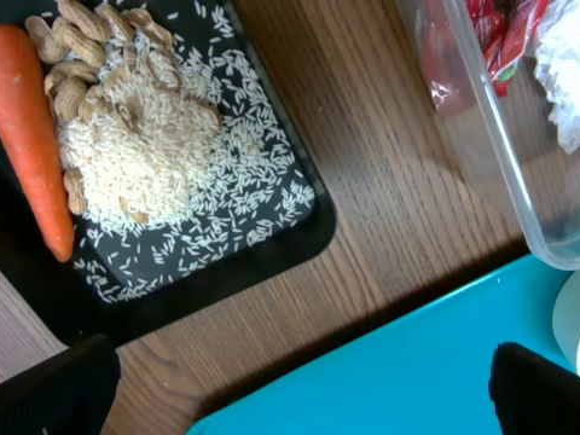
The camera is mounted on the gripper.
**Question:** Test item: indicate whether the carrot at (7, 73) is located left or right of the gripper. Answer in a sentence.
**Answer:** With respect to the fingers, the carrot at (7, 73) is located on the left.

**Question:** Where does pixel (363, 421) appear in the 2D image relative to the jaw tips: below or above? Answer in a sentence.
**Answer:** Pixel (363, 421) appears below the jaw tips in the 2D image.

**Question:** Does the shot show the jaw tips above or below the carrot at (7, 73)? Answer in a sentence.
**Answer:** In the shot, the jaw tips are below the carrot at (7, 73).

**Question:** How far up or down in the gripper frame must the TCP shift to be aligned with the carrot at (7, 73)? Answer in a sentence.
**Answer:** The vertical component of the carrot at (7, 73)'s offset from the gripper axis, in the wrist image, is 0.052 meters up.

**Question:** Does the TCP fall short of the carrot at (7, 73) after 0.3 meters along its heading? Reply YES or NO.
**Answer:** NO

